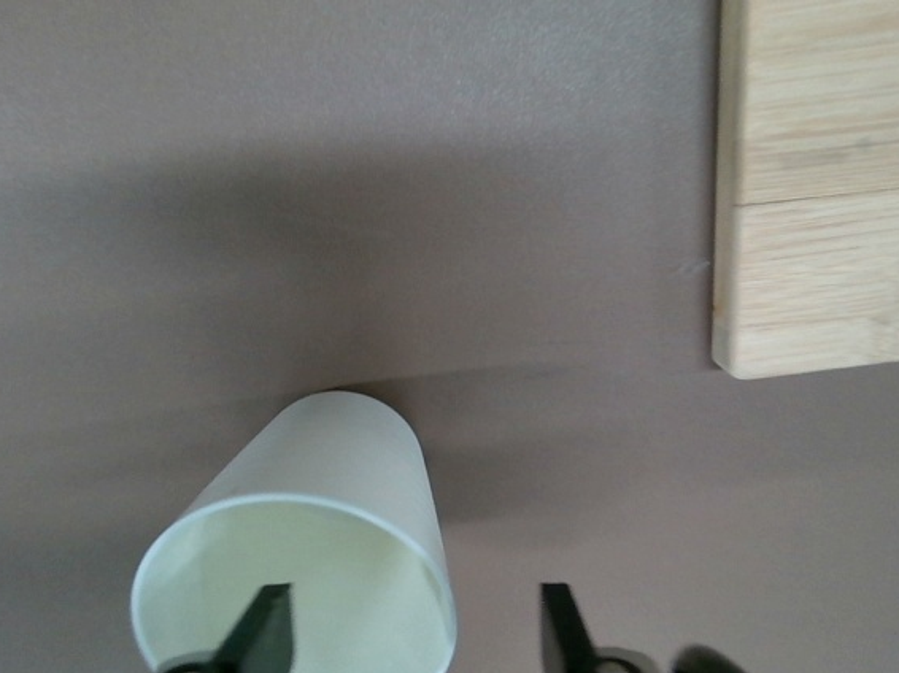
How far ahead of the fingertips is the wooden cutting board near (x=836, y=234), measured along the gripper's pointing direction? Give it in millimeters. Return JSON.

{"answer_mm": 25}

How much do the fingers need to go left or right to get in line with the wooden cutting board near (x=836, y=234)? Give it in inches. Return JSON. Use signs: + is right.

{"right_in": 4.8}

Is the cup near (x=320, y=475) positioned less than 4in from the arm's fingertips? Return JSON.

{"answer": true}

